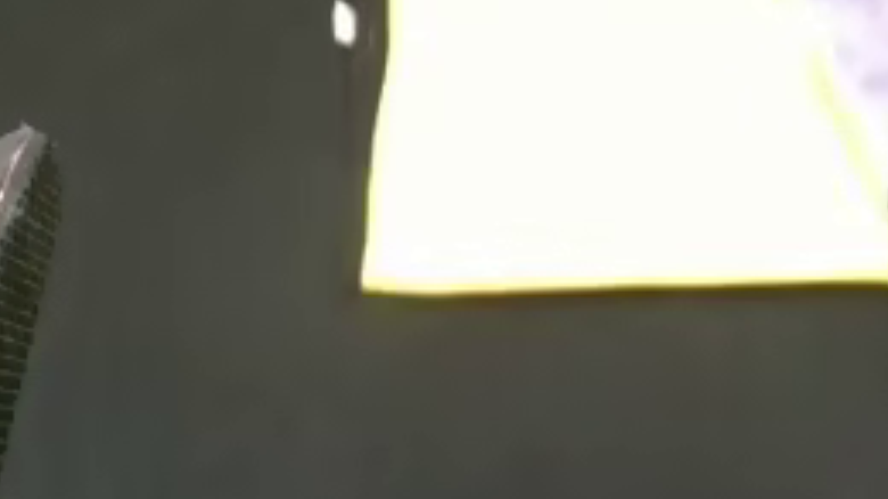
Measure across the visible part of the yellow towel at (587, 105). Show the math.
Actual span ≈ 22.6 cm
Opposite edges: (376, 110), (841, 100)
Span in pixels = √((841 - 376)² + (110 - 100)²) = 465 px
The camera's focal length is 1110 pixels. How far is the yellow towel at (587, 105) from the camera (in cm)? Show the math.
Distance from the camera = focal length × actual span / span in pixels = 1110 × 22.6 / 465 = 53.9 cm
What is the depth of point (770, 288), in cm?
47.0
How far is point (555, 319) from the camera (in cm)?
46.0
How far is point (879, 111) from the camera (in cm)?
52.0
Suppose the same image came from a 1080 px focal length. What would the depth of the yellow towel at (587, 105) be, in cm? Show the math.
Distance from the camera = focal length × actual span / span in pixels = 1080 × 22.6 / 465 = 52.5 cm
